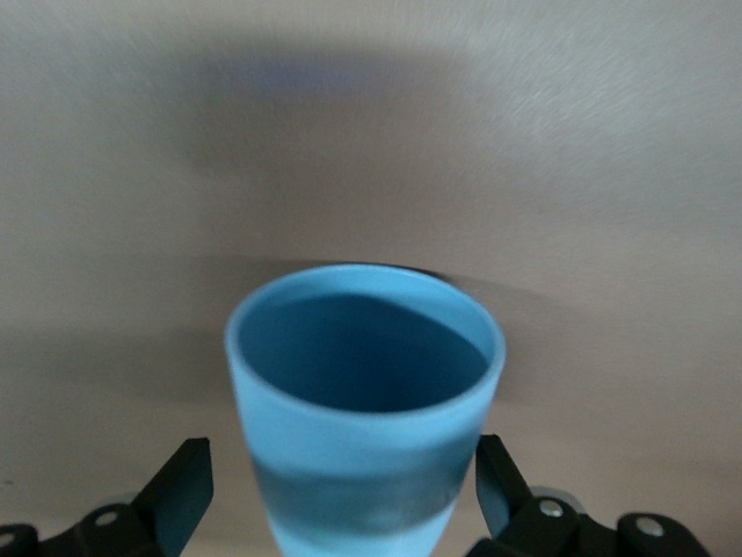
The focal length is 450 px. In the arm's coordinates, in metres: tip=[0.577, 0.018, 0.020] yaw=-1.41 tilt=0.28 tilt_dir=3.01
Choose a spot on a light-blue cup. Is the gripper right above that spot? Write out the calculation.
Light-blue cup: at (366, 366)
Going straight down, the gripper lands at: (344, 443)
Offset right in the picture ~ 0.006 m
Offset up in the picture ~ 0.021 m
Picture right, in the arm's axes = (cos(yaw), sin(yaw)) = (cos(-1.41), sin(-1.41)) = (0.160, -0.987)
Picture up, in the arm's axes = (-sin(yaw), cos(yaw)) = (0.987, 0.160)
Move = offset right * picture right + offset up * picture up = 0.006 * (0.160, -0.987) + 0.021 * (0.987, 0.160) = (0.022, -0.003) m
Target = tip + move = (0.577, 0.018) + (0.022, -0.003) = (0.599, 0.015) m
Distance to move = sqrt(0.022**2 + (-0.003)**2) = 0.022 m
Lined up (within 0.02 m)? 0.022 >= 0.02, so no
